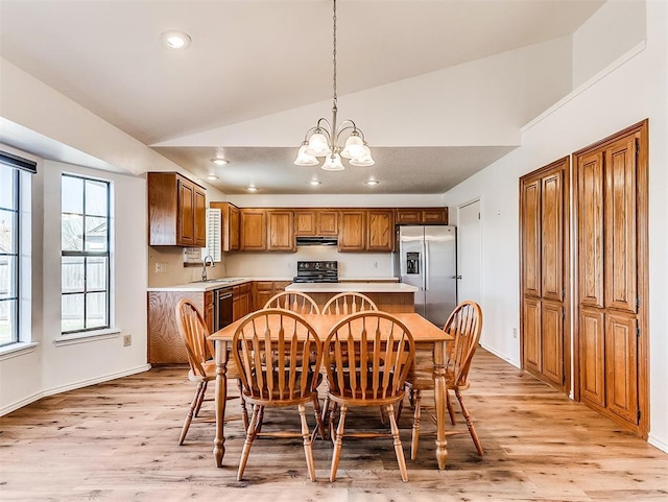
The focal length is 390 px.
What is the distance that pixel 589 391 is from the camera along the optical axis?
300 centimetres

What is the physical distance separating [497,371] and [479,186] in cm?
239

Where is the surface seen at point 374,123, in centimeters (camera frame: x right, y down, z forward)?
(40, -127, 390)

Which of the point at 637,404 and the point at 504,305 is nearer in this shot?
the point at 637,404

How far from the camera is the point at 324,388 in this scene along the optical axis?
3449 millimetres

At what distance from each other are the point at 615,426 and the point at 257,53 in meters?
3.60

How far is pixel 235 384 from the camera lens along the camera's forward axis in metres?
3.54

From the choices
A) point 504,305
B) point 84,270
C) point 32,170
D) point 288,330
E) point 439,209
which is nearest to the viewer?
point 288,330

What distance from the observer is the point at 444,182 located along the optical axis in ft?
19.0

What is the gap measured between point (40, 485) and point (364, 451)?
1.71 meters

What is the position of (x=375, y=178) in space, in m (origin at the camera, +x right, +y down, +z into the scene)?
(0.58, -1.02, 5.53)

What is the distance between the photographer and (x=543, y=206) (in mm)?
3602

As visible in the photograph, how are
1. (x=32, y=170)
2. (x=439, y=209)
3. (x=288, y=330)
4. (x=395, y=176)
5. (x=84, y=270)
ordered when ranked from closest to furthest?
1. (x=288, y=330)
2. (x=32, y=170)
3. (x=84, y=270)
4. (x=395, y=176)
5. (x=439, y=209)

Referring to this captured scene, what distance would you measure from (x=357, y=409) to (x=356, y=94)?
114 inches

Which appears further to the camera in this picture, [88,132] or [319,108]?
[319,108]

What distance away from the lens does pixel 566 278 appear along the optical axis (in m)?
3.28

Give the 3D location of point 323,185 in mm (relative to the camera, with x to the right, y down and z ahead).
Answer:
(-167, -1004, 5973)

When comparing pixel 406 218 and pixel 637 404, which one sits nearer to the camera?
pixel 637 404

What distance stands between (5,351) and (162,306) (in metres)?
1.39

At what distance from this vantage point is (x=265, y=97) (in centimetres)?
350

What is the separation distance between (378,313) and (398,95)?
2719 mm

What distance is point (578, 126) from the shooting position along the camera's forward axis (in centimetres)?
310

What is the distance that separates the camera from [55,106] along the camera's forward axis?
276 cm
